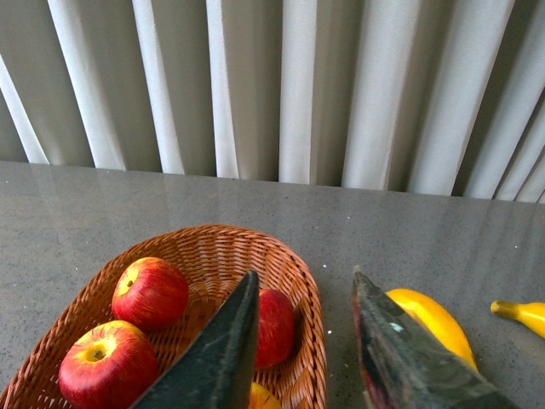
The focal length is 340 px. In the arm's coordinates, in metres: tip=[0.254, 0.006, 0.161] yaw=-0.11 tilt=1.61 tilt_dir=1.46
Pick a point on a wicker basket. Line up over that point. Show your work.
Wicker basket: pixel (306, 341)
Going straight down, the gripper lands: below the image
Offset right in the image ~ 0.027 m
Offset up in the image ~ 0.123 m
Image right, in the arm's axes = (cos(yaw), sin(yaw)) = (cos(-0.11), sin(-0.11)) = (0.994, -0.110)
Image up, in the arm's axes = (-sin(yaw), cos(yaw)) = (0.110, 0.994)
Move = offset right * image right + offset up * image up = 0.027 * (0.994, -0.110) + 0.123 * (0.110, 0.994) = (0.040, 0.119) m
New position = tip + move = (0.254, 0.006) + (0.040, 0.119) = (0.294, 0.125) m
Length of the move = sqrt(0.040**2 + 0.119**2) = 0.126 m
Lined up already (within 0.02 m)? 0.126 >= 0.02, so no
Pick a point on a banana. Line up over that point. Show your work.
Banana: pixel (430, 319)
Going straight down, the gripper lands: below the image
Offset right in the image ~ 0.165 m
Offset up in the image ~ 0.180 m
Image right, in the arm's axes = (cos(yaw), sin(yaw)) = (cos(-0.11), sin(-0.11)) = (0.994, -0.110)
Image up, in the arm's axes = (-sin(yaw), cos(yaw)) = (0.110, 0.994)
Move = offset right * image right + offset up * image up = 0.165 * (0.994, -0.110) + 0.180 * (0.110, 0.994) = (0.184, 0.161) m
New position = tip + move = (0.254, 0.006) + (0.184, 0.161) = (0.438, 0.167) m
Length of the move = sqrt(0.184**2 + 0.161**2) = 0.244 m
Lined up already (within 0.02 m)? 0.244 >= 0.02, so no
